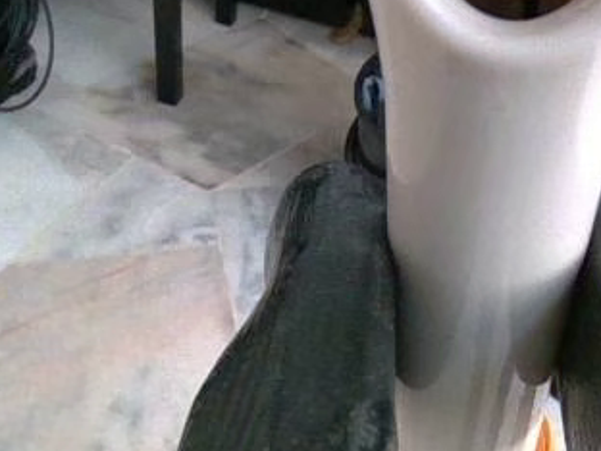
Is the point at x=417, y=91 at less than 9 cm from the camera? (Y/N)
Y
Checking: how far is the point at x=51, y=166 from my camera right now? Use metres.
1.193 m
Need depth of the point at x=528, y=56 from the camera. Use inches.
2.3 in
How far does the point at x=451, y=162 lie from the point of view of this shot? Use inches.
2.6 in
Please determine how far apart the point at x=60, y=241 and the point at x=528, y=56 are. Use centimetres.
110.4 cm
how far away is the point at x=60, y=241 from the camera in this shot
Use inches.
43.6 in
